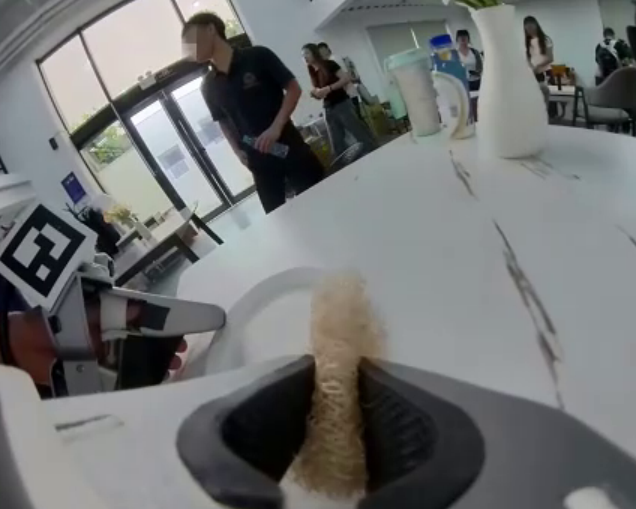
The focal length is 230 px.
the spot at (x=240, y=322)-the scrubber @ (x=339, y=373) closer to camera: the scrubber @ (x=339, y=373)
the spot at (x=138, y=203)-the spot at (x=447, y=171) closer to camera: the spot at (x=447, y=171)
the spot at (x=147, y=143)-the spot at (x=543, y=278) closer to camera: the spot at (x=543, y=278)
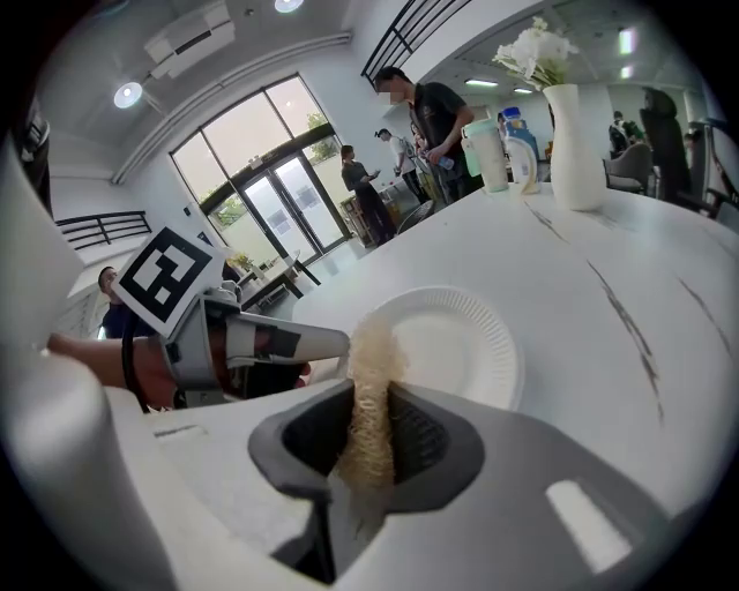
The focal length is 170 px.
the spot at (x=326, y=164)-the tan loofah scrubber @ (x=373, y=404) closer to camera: the tan loofah scrubber @ (x=373, y=404)
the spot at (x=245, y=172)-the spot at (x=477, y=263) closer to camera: the spot at (x=477, y=263)
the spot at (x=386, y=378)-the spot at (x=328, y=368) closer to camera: the spot at (x=386, y=378)
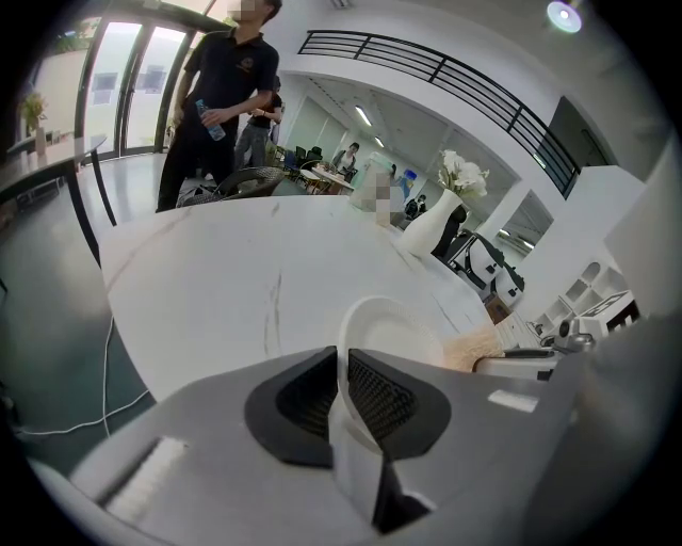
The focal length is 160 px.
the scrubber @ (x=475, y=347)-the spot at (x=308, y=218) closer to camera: the scrubber @ (x=475, y=347)
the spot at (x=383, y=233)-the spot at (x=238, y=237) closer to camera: the spot at (x=238, y=237)
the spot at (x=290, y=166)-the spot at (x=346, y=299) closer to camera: the spot at (x=346, y=299)
